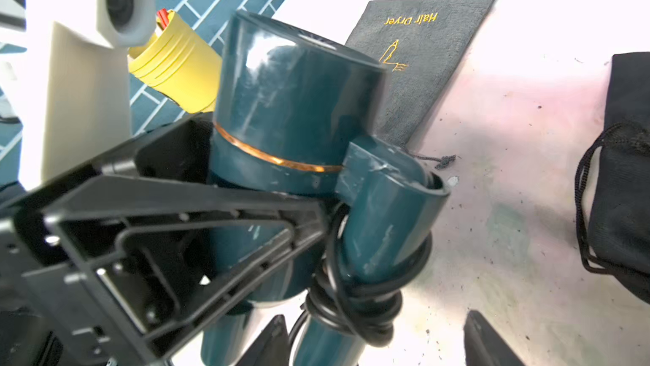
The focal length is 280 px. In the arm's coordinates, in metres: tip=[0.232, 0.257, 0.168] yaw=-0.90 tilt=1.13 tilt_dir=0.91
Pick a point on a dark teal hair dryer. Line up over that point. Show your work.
Dark teal hair dryer: at (301, 89)
Spot straight below the gripper: (390, 330)
Gap right in the picture ≈ 0.001 m
Gap up in the picture ≈ 0.053 m
Picture right, in the arm's axes = (cos(yaw), sin(yaw)) = (cos(-0.90), sin(-0.90)) = (0.622, -0.783)
Picture up, in the arm's axes = (-sin(yaw), cos(yaw)) = (0.783, 0.622)
Move = gap right · picture right + gap up · picture up = 0.001 · (0.622, -0.783) + 0.053 · (0.783, 0.622) = (0.042, 0.032) m
New position = tip + move = (0.232, 0.257) + (0.042, 0.032) = (0.274, 0.289) m
Distance to move = √(0.042² + 0.032²) = 0.053 m
Lined up before moving (within 0.02 m)? 0.053 ≥ 0.02, so no
